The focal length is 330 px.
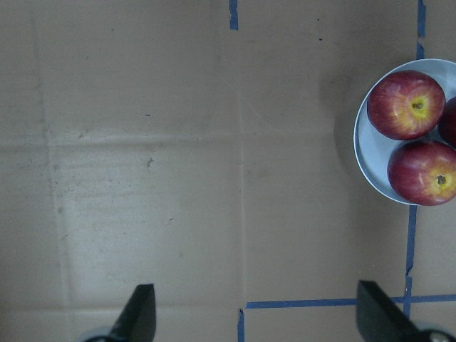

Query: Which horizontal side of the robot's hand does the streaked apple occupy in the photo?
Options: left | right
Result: right
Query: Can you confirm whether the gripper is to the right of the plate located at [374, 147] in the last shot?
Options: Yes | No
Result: No
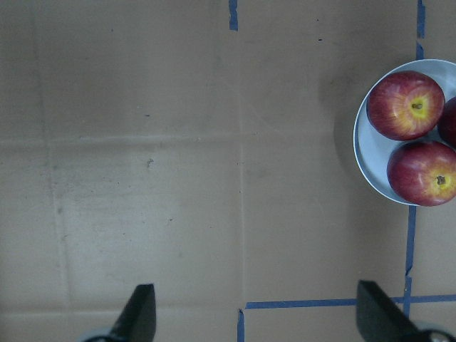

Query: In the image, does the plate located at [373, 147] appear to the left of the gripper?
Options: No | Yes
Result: No
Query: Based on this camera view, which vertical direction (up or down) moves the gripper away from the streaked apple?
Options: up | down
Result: down
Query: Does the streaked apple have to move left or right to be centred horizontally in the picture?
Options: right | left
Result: left
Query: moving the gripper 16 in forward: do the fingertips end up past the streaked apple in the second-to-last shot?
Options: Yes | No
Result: Yes
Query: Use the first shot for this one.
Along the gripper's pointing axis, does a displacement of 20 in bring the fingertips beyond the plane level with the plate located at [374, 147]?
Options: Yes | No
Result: Yes
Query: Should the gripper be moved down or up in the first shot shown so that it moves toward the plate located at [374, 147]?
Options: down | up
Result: up
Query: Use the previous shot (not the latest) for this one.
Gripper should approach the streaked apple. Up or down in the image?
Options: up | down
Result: up
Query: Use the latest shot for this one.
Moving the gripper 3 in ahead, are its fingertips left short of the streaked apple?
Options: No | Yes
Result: Yes
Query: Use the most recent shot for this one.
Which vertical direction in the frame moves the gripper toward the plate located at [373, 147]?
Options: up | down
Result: up
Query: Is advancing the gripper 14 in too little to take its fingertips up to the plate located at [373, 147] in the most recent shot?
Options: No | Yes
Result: No
